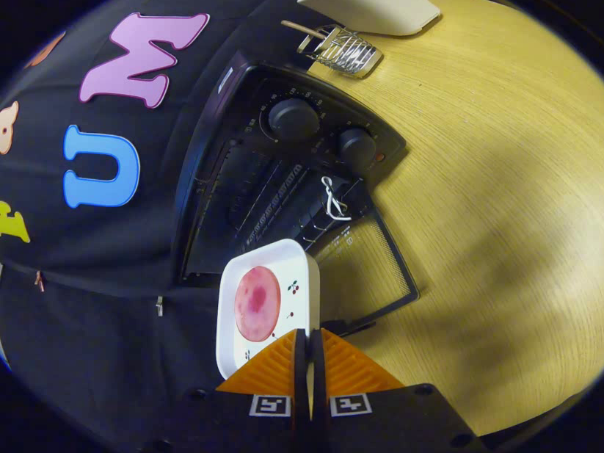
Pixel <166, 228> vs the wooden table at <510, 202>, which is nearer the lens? The wooden table at <510, 202>.
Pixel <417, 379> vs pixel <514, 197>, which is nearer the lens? Pixel <514, 197>.
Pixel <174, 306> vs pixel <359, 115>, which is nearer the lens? Pixel <359, 115>.
